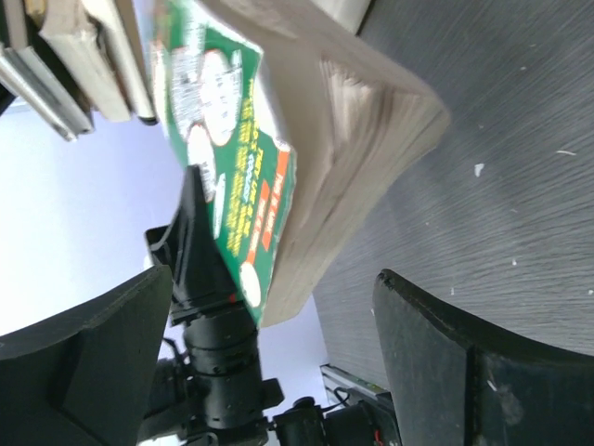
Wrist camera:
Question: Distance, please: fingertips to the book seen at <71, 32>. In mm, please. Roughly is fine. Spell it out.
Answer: Two hundred fifty-five millimetres

